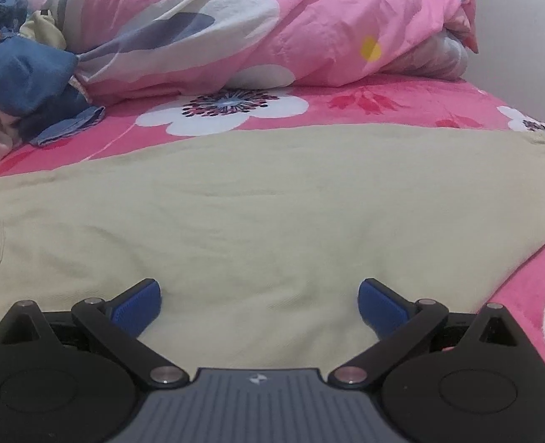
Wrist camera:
### How much distance separates the camera from the surface at <440, 110>?
about 46.0 centimeters

### How much distance separates the camera from the surface at <93, 323>?
about 7.2 centimeters

### How much distance separates the camera from the surface at <166, 232>?
about 18.8 centimeters

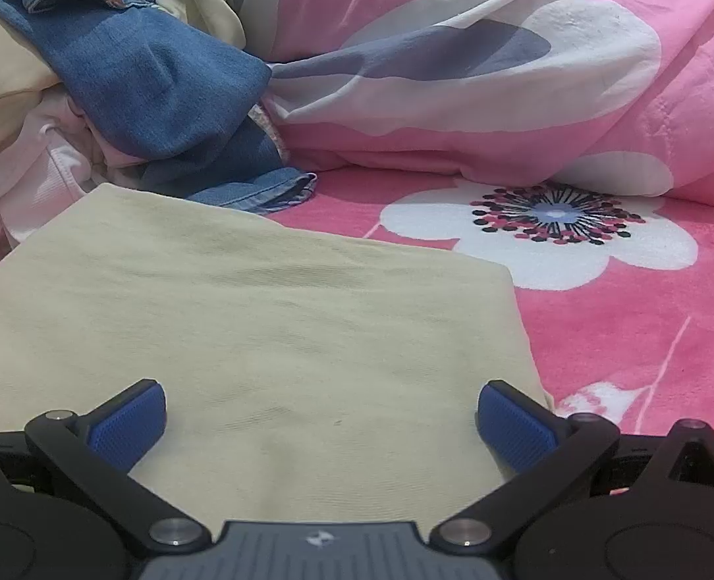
### How much distance separates the camera from the surface at <632, 265>?
about 29.4 centimeters

### How much distance separates the camera from the surface at <26, 386>?
about 13.0 centimeters

### How much distance separates the camera from the surface at <629, 242>?
about 32.5 centimeters

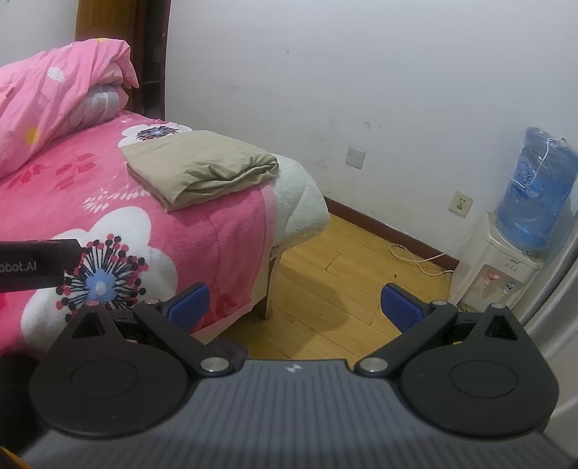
### How much distance separates the camera from the surface at <329, 112>?
about 112.1 centimeters

### How much distance separates the camera from the surface at <66, 183>?
about 40.4 centimeters

### How much distance separates the camera from the surface at <358, 173>?
about 116.3 centimeters

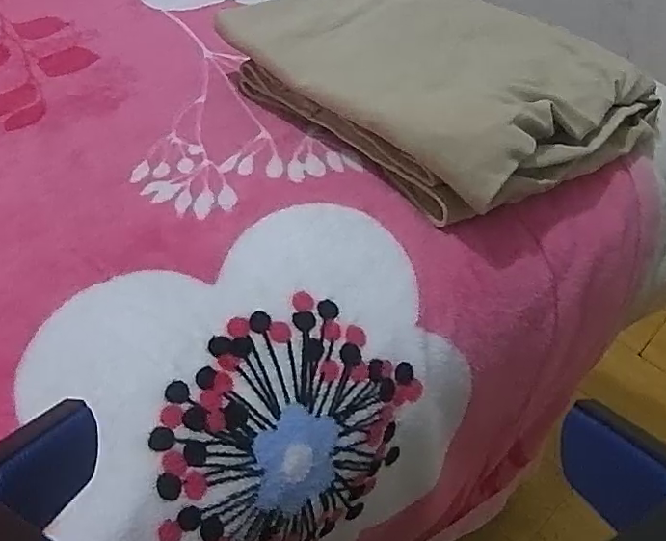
### How much distance separates the camera from the surface at <546, 391>?
about 44.4 centimeters

### How much distance separates the camera from the surface at <616, 451>?
about 11.4 centimeters

### How much distance separates the camera from the surface at <452, 424>?
about 36.6 centimeters

